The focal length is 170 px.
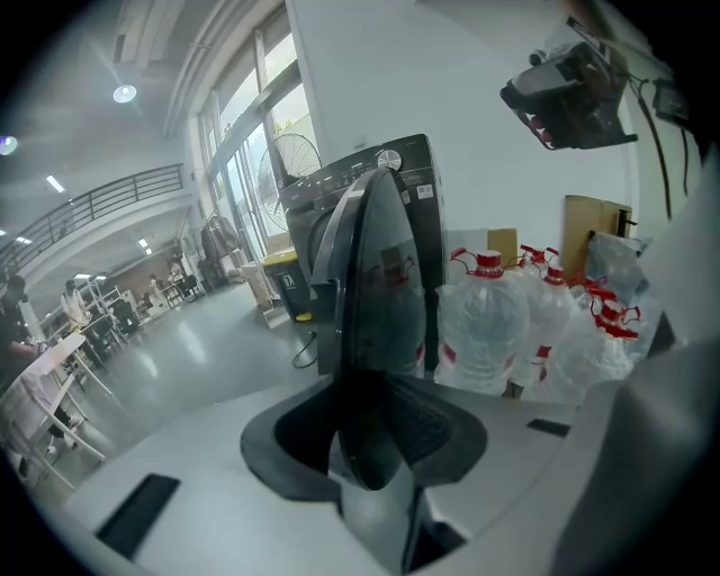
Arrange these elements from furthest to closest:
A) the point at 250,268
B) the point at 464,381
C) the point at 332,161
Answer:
1. the point at 250,268
2. the point at 332,161
3. the point at 464,381

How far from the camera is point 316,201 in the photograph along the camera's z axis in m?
0.553

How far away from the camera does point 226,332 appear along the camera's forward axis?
1.408m

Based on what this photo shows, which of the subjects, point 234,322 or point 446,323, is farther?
point 234,322

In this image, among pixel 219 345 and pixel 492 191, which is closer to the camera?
pixel 492 191

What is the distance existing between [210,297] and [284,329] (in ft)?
9.116

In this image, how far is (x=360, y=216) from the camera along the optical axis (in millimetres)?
105

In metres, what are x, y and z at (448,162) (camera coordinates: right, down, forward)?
(0.572, -0.824, 0.869)

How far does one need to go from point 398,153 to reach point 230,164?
366.0 cm

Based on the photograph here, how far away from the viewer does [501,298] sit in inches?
13.44

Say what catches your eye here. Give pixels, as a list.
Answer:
- door (383, 270)

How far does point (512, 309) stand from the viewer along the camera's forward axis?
0.325 m

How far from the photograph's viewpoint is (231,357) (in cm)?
106.2

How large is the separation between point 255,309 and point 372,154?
1.867m

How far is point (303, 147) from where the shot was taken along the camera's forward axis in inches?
39.26

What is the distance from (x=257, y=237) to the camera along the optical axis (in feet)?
8.891

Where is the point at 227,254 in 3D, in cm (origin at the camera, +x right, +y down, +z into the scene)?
(-259.1, -69.6, 281.8)

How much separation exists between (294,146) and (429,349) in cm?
157.4
